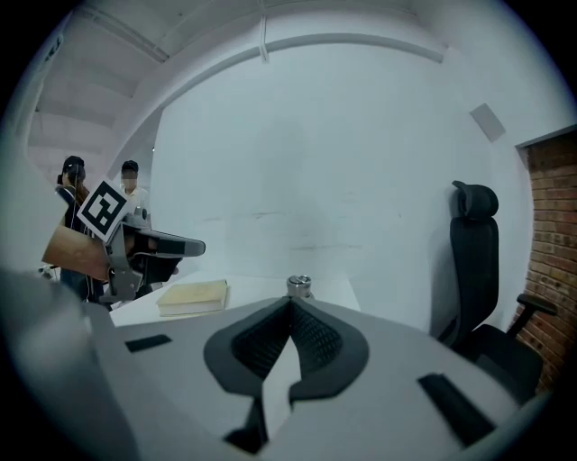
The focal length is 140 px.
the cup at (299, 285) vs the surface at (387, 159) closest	The cup at (299, 285).
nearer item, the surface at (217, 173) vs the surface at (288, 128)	The surface at (288, 128).
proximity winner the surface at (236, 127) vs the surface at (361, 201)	The surface at (361, 201).
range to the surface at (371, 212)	485 mm.
